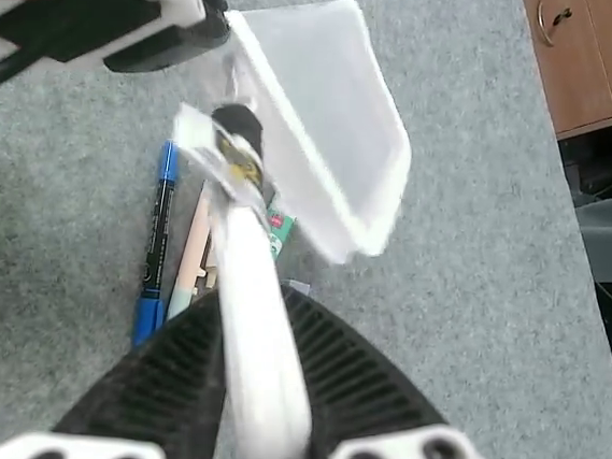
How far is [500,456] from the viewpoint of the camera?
41.2cm

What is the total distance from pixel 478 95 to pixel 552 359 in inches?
9.72

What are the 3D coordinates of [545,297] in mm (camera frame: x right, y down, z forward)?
(218, 62, 453)

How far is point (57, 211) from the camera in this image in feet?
0.922

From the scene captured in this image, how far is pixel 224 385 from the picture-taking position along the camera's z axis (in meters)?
0.104

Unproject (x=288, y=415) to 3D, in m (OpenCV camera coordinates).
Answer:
(-0.003, 0.036, 0.096)

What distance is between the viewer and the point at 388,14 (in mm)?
400

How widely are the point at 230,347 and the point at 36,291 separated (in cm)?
21.5

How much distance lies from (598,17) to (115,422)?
118.6 centimetres

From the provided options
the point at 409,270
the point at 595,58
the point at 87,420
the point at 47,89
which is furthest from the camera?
the point at 595,58

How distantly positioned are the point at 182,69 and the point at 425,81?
0.669 ft

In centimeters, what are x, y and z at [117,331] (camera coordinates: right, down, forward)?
(-11.3, 6.1, 29.0)

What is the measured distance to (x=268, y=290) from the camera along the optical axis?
0.115m

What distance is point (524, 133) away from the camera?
45.9cm

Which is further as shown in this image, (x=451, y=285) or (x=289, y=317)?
(x=451, y=285)

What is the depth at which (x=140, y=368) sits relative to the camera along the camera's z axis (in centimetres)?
9.6

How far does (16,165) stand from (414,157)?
0.930ft

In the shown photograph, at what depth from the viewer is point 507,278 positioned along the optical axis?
1.422 feet

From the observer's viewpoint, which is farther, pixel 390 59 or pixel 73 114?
pixel 390 59

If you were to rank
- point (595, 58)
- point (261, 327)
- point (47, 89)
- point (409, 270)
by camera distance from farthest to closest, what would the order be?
point (595, 58) → point (409, 270) → point (47, 89) → point (261, 327)

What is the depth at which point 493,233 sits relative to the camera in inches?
16.96

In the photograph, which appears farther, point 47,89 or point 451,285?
point 451,285
